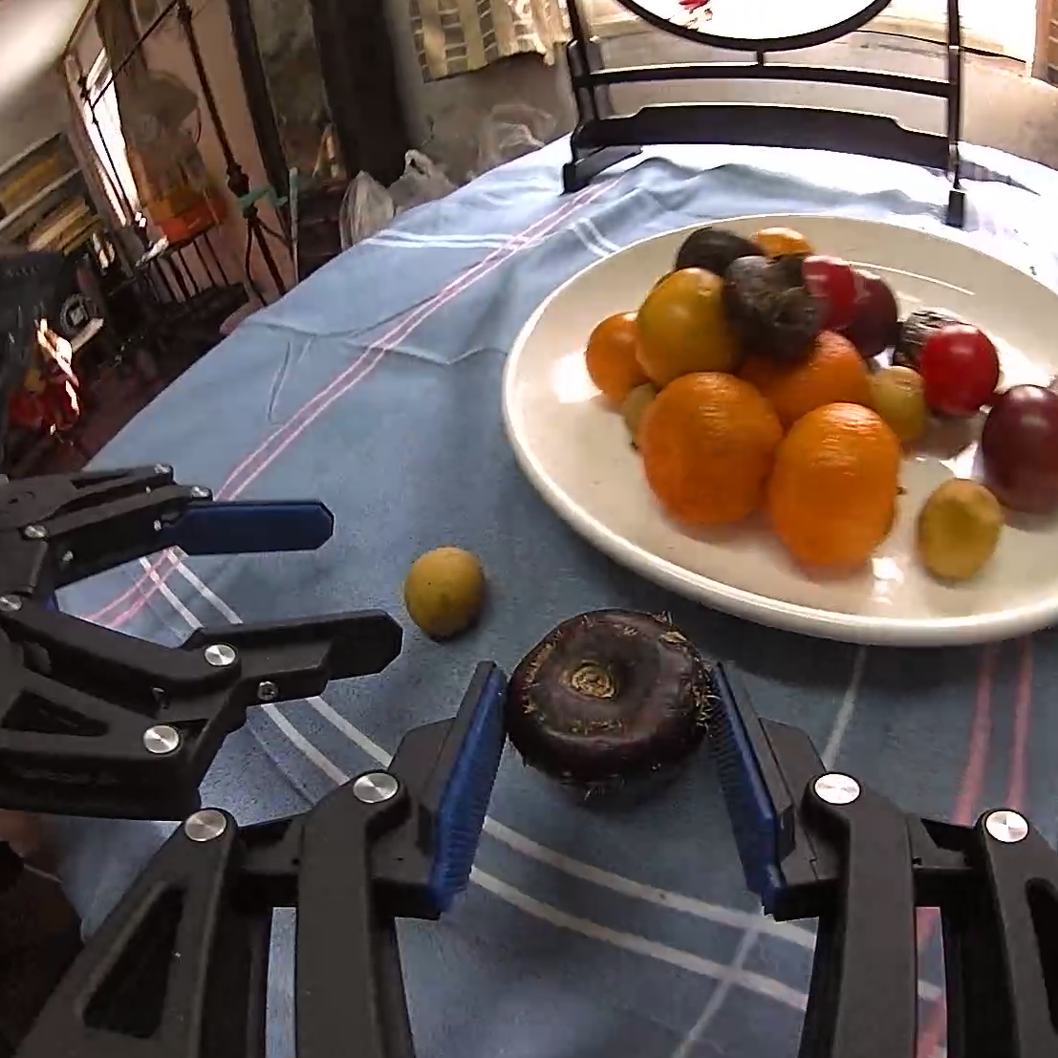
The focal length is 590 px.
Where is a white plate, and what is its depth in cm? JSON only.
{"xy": [1053, 565], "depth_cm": 14.0}
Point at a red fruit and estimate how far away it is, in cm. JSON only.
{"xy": [1037, 453], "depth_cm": 14.1}
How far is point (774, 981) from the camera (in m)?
0.097
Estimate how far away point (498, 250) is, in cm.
38.2
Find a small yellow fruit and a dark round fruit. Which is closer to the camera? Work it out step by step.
Small yellow fruit: pixel (442, 592), depth ≈ 16.6 cm
Dark round fruit: pixel (607, 703), depth ≈ 11.1 cm
Depths: 11.1 < 16.6
Closer: dark round fruit
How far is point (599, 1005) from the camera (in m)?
0.098
